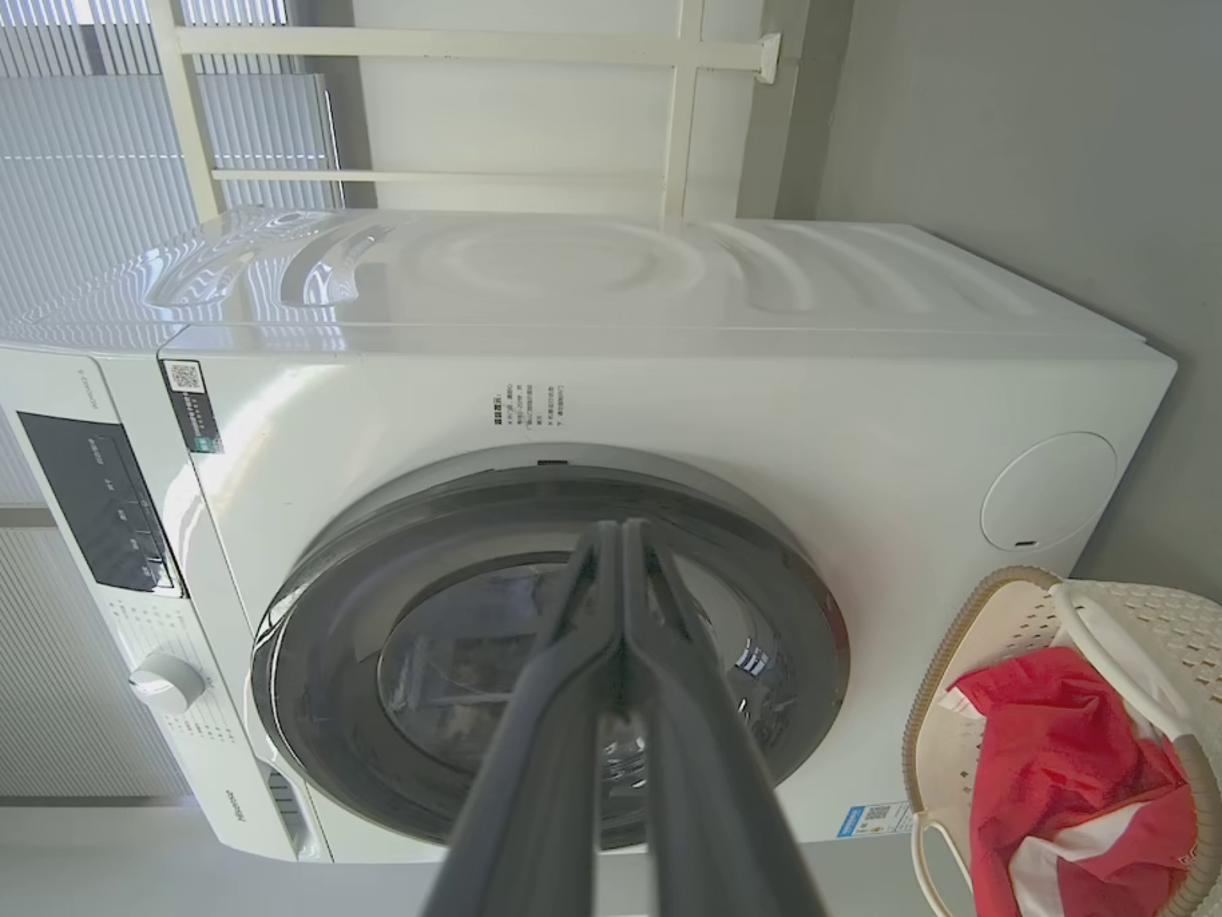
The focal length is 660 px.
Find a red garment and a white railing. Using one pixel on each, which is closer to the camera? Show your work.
Red garment: pixel (1067, 767), depth: about 40.3 cm
White railing: pixel (682, 52), depth: about 88.1 cm
Comparison: 40.3 < 88.1
Answer: red garment
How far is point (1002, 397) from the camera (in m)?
0.41
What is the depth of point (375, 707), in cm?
51.4
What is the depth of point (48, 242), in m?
1.05
